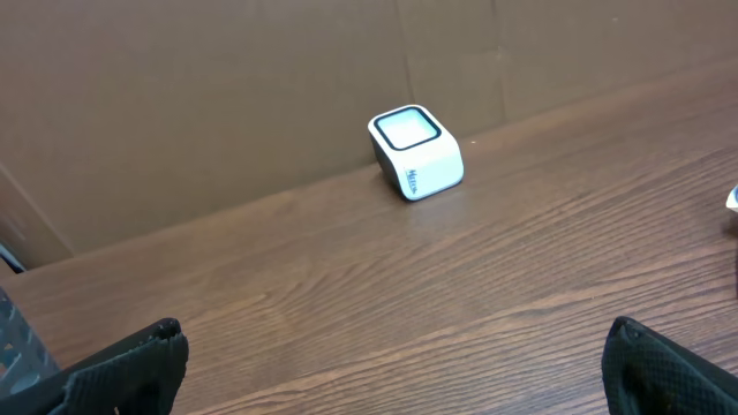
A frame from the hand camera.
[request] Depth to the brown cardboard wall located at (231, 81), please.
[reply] 56.0 centimeters
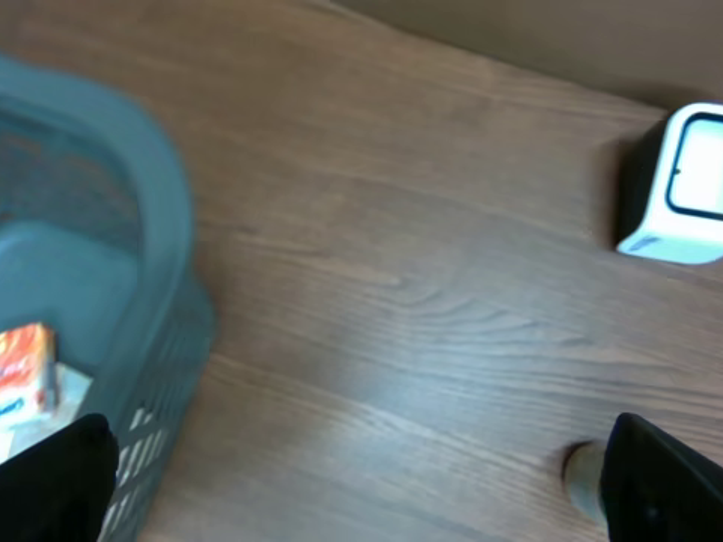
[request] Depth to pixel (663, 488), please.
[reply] 7.8 centimeters
